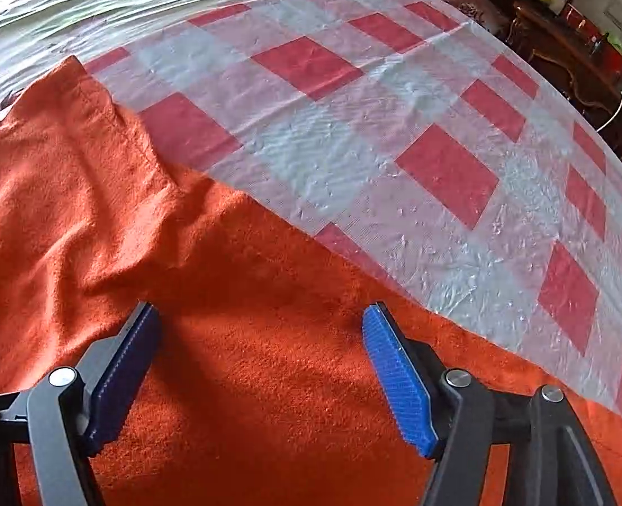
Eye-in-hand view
Query: Which has the larger distance to the camera, the red-and-white checked sheet at (429,129) or the orange pants at (160,254)?
Result: Looks like the red-and-white checked sheet.
Query: The spot at (462,128) — depth, in mm?
Result: Depth: 211 mm.
Query: what is distance of the spot at (135,459) to the camera
Measure in mm.
Result: Somewhere near 87 mm.
Query: How far is the orange pants at (160,254) from the red-and-white checked sheet at (429,129), in mm?
Result: That's roughly 173 mm.
Query: How far back from the lens is the spot at (36,128), in mm?
Result: Approximately 132 mm.
